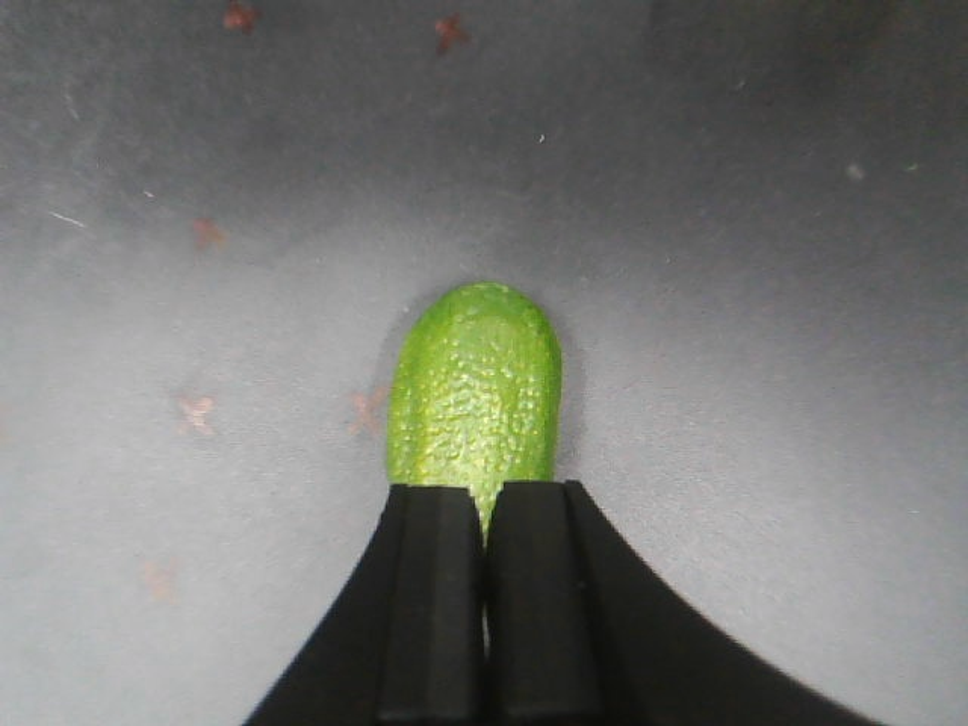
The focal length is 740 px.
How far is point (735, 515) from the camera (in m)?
0.23
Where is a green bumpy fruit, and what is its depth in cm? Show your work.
Location: (475, 394)
Opposite edges: (390, 397), (557, 413)
Size in the image = sqrt((557 - 390)^2 + (413 - 397)^2) = 168 px
True size: about 4.5 cm
Depth = focal length * true size / size in the image = 740 * 4.5 / 168 = 19.8 cm
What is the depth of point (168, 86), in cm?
24.3
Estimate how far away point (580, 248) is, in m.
0.24
